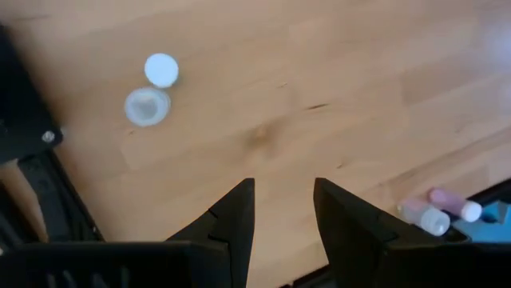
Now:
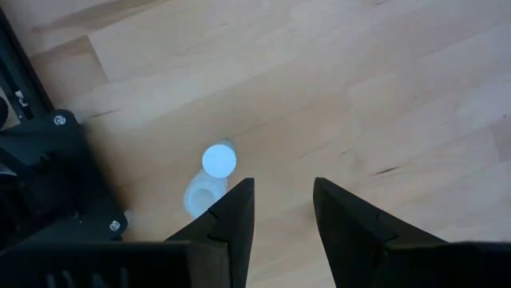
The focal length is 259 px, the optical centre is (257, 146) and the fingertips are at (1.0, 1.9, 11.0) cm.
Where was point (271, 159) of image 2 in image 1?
[213, 85]
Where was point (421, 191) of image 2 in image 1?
[345, 127]
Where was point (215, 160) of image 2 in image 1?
[158, 69]
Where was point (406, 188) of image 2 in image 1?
[332, 123]
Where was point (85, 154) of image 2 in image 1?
[15, 62]
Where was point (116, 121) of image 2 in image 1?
[45, 29]
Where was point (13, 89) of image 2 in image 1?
out of view
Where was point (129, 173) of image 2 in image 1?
[65, 87]
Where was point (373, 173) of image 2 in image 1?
[305, 107]
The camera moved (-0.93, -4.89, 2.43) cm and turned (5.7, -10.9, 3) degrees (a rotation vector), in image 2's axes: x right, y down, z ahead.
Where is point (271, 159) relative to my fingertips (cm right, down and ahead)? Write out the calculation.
In image 1: (213, 85)
Lens distortion: small
With the camera's turn undone = (213, 85) rotated by (-5.7, 10.9, -3) degrees = (261, 113)
Parallax in y = 113 - 159 = -46 px
Pixels from centre = 113 - 146 = -33 px
Depth = (focal length × move down - pixels from centre × move ahead) / parallax = (259 × (-4.89) - (-33) × 2.43) / (-46) = (-1266.51 - (-80.19)) / (-46) = -1186.32 / (-46) = 25.8 cm
Right of the camera = (x - centre x) × depth / focal length = (271 - 257) × 25.8 / 259 = 1.4 cm
Down from the camera = (y - centre y) × depth / focal length = (159 - 146) × 25.8 / 259 = 1.3 cm
From the fingertips = (right, down, depth) - fingertips = (1.4, 1.3, 25.8) - (1.0, 1.9, 11.0) = (0.4, -0.6, 14.8) cm
Would the fingertips close on that exact spot? no
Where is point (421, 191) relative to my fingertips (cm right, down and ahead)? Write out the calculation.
In image 1: (345, 127)
Lens distortion: small
With the camera's turn undone = (345, 127) rotated by (-5.7, 10.9, -3) degrees = (404, 146)
Parallax in y = 146 - 191 = -45 px
Pixels from centre = 146 - 146 = 0 px
Depth = (focal length × move down - pixels from centre × move ahead) / parallax = (259 × (-4.89) - 0 × 2.43) / (-45) = (-1266.51 - 0) / (-45) = -1266.51 / (-45) = 28.1 cm
Right of the camera ≈ 18.0 cm
Down from the camera ≈ 5.0 cm
From the fingertips = (right, down, depth) - fingertips = (18.0, 5.0, 28.1) - (1.0, 1.9, 11.0) = (17.0, 3.1, 17.1) cm
Would the fingertips close on that exact spot? no
